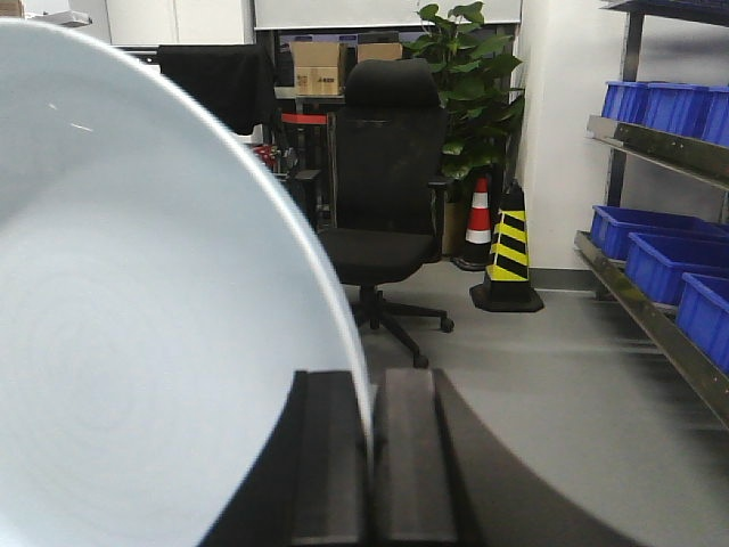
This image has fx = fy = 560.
Prompt: Which is farther away in this picture, the surface at x=173, y=97 or the surface at x=55, y=442?
Response: The surface at x=55, y=442.

Prompt: How far off is the large pale blue-white plate at x=136, y=318 from the surface at x=628, y=422?
Response: ~2028 mm.

Prompt: Where along the depth axis is the surface at x=549, y=277, counting from the camera?
Response: ~2953 mm.

